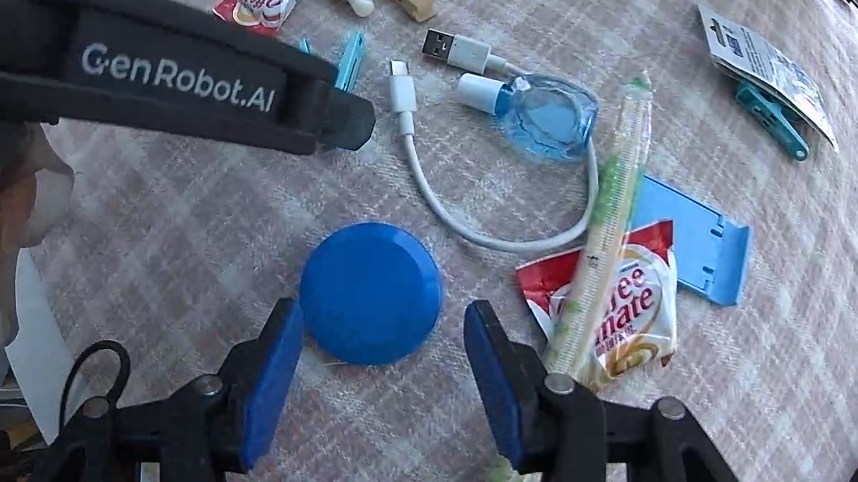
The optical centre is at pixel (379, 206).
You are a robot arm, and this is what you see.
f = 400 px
Input: Estimate the camera-relative 3D coordinates of the small blue bottle. Units: inches. Axes: x right, y down, z forward.
Output: (2.4, -1.3, 5.5)
Input: In inches, what is the displacement from the camera's optical center to the round blue disc? Use the axes x right, y down, z forward.
Output: (-0.1, 1.1, 5.2)
